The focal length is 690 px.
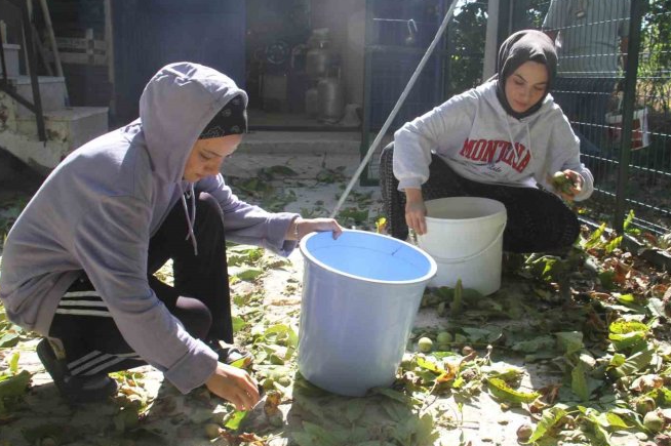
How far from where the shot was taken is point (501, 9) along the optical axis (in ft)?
15.5

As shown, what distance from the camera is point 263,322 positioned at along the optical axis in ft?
8.73

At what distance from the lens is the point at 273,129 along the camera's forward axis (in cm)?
647

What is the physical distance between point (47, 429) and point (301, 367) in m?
0.74

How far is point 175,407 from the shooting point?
80.5 inches

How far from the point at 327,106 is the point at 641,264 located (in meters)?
4.37

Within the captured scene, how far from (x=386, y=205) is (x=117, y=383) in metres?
1.53

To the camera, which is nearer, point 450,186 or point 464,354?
point 464,354

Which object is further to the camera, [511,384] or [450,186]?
[450,186]

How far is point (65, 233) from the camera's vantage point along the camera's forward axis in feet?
5.48

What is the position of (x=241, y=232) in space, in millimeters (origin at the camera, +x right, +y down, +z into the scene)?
(-299, 29, 2204)

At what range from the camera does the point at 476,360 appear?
2.35 metres

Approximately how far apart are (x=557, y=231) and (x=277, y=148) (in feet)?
10.1

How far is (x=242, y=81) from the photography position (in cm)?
715

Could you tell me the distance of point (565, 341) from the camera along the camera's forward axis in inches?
94.8

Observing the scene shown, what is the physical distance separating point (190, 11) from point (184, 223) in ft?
17.8

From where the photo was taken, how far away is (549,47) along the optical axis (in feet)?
9.12

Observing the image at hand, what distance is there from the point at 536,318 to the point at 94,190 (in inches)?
73.4

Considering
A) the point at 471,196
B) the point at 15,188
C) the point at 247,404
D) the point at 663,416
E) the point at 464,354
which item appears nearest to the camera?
the point at 247,404

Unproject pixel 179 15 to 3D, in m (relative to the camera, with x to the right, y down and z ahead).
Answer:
(-1.57, -2.07, 6.96)

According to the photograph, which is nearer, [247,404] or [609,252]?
[247,404]

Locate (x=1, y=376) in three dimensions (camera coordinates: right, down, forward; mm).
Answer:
(-1024, 472, 2119)

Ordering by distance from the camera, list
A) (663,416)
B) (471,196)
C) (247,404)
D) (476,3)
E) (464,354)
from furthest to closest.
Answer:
(476,3), (471,196), (464,354), (663,416), (247,404)
